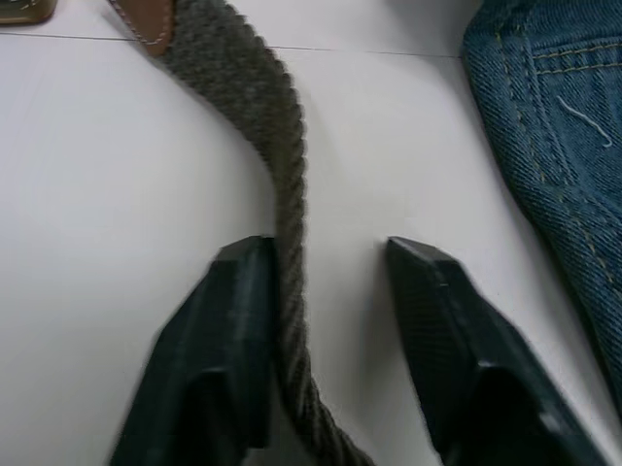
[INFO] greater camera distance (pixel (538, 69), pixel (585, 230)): Pixel (538, 69)
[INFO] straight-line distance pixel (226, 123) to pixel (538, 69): 97 millimetres
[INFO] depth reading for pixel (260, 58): 98 millimetres
